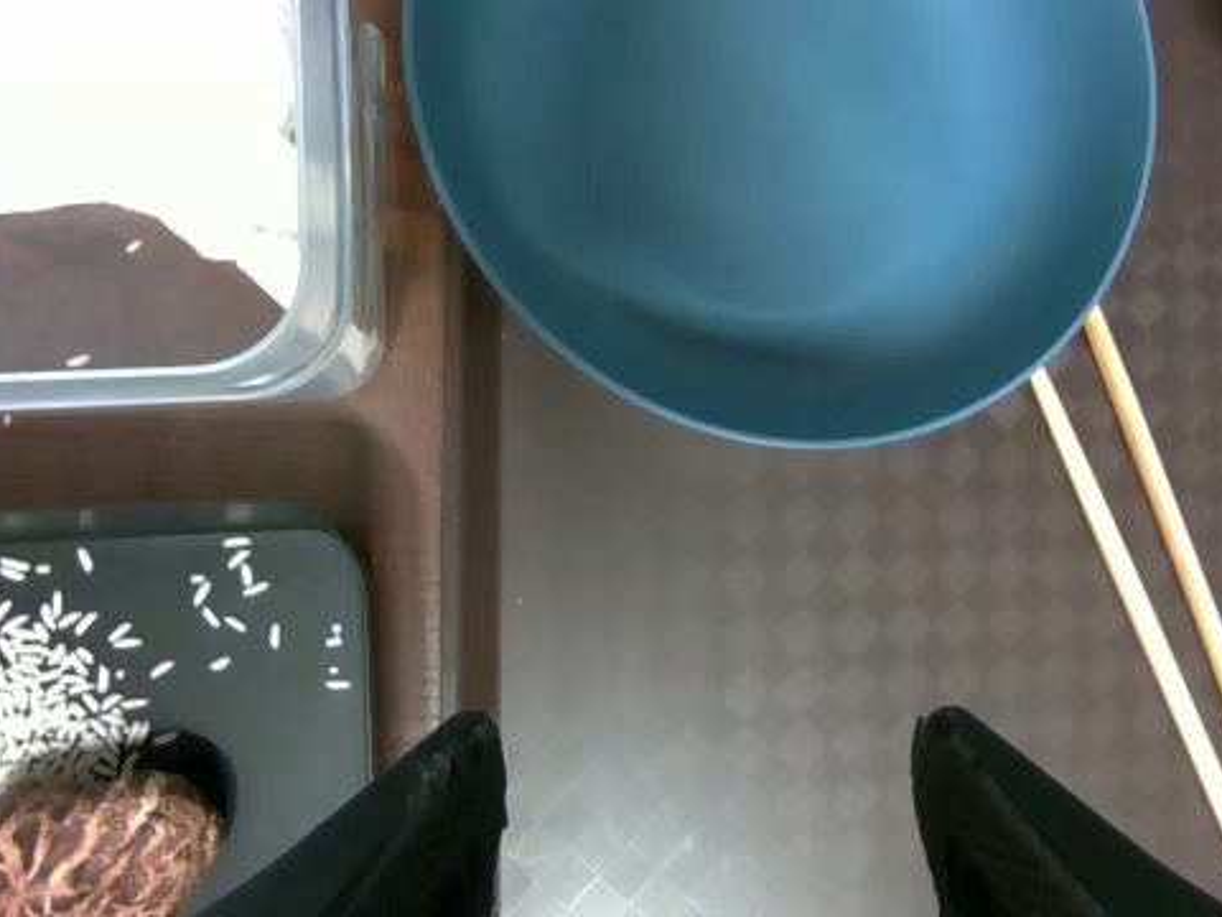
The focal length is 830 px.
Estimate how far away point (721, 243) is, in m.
0.256
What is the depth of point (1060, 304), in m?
0.233
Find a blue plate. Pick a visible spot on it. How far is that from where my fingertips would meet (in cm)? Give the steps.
Where the fingertips would meet: at (703, 752), depth ≈ 9.5 cm
Blue plate: at (793, 194), depth ≈ 26.1 cm
Ahead = object depth − fingertip depth = 26.1 − 9.5 = 16.6 cm
Right of the fingertips ≈ 2.7 cm
Down from the fingertips ≈ -11.7 cm
Total distance = √(ahead² + right² + down²) = √(16.6² + 2.7² + (-11.7)²) = 20.5 cm
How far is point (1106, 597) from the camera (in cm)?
27.7
